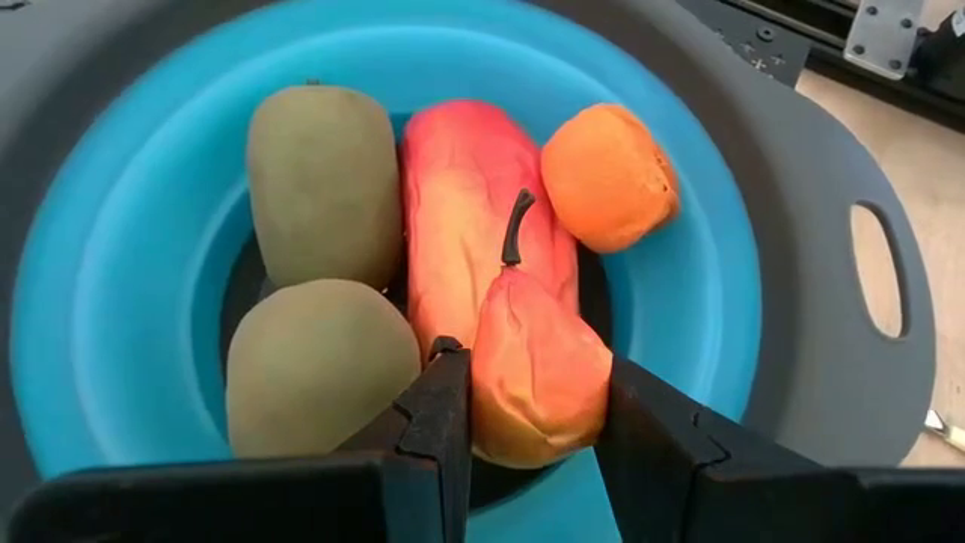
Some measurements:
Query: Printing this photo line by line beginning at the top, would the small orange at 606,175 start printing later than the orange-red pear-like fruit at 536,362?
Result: no
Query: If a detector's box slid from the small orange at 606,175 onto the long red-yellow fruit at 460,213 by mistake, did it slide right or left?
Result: left
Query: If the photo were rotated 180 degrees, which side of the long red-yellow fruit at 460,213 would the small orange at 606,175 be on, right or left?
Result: left
